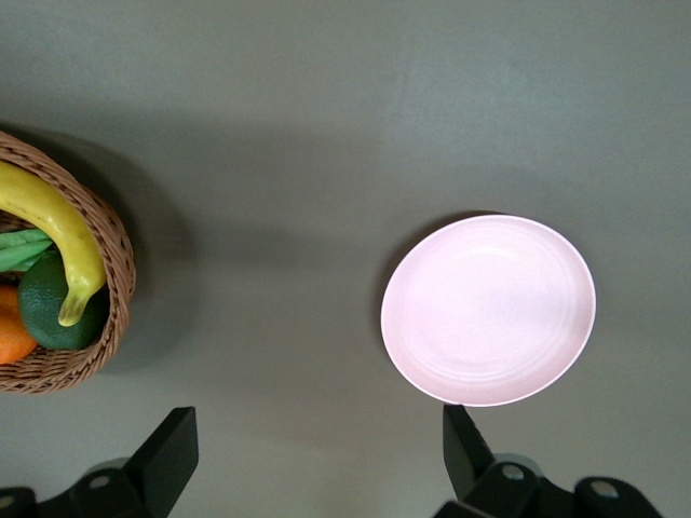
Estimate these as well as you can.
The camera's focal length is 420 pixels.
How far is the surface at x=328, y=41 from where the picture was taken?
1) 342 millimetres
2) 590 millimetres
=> 1) 342 millimetres
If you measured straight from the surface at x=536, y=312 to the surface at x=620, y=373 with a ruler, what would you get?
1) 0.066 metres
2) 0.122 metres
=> 2) 0.122 metres
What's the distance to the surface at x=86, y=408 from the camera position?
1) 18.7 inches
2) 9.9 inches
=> 1) 18.7 inches
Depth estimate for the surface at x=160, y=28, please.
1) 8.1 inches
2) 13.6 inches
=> 2) 13.6 inches
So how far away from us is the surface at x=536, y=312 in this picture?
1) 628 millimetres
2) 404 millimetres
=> 2) 404 millimetres
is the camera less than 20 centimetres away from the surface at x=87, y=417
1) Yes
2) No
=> 2) No
